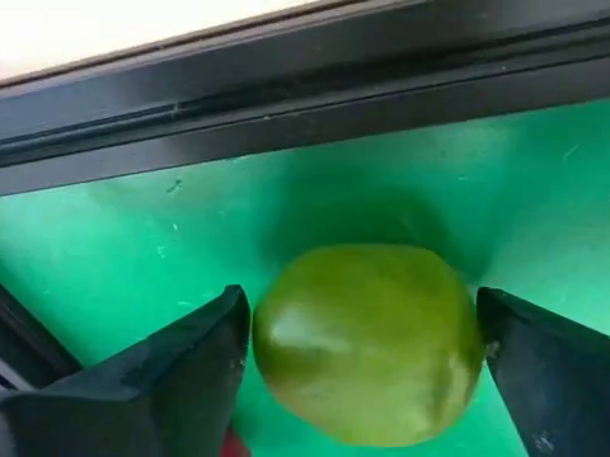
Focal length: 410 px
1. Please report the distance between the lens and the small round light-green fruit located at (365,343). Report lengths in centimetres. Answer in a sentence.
The small round light-green fruit located at (365,343) sits 8.8 cm from the camera.
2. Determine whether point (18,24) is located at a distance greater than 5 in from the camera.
No.
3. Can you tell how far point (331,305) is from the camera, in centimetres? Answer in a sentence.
The depth of point (331,305) is 9.0 cm.
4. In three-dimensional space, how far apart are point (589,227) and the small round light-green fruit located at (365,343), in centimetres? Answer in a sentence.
A straight line from point (589,227) to the small round light-green fruit located at (365,343) would be 5.7 cm long.
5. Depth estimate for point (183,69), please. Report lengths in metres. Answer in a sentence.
The z-distance from the camera to point (183,69) is 0.071 m.
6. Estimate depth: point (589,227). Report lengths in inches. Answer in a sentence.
Measured from the camera, point (589,227) is 3.5 in away.
